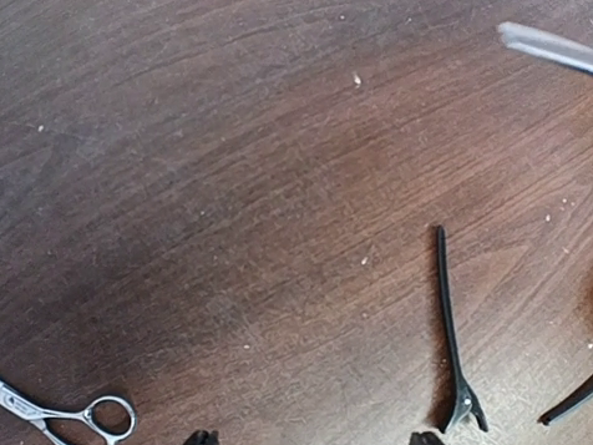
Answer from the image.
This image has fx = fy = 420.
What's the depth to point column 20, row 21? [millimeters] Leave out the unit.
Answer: 244
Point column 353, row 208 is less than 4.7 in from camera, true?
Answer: no
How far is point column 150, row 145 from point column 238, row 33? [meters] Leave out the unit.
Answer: 0.094
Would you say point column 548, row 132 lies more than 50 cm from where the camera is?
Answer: no
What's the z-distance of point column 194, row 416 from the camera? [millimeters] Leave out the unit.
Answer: 193
